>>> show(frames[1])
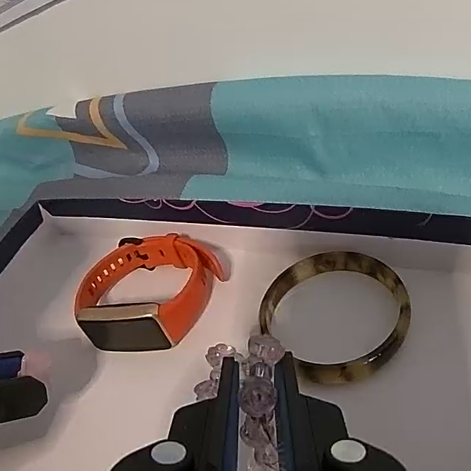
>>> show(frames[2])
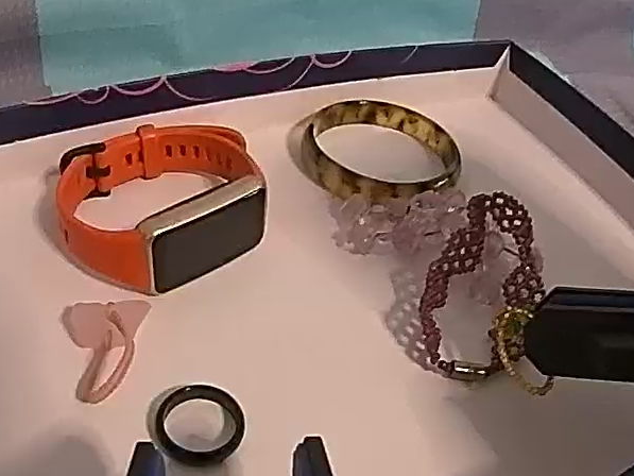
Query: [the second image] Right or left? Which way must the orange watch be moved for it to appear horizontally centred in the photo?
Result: right
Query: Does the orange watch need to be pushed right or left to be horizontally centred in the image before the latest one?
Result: right
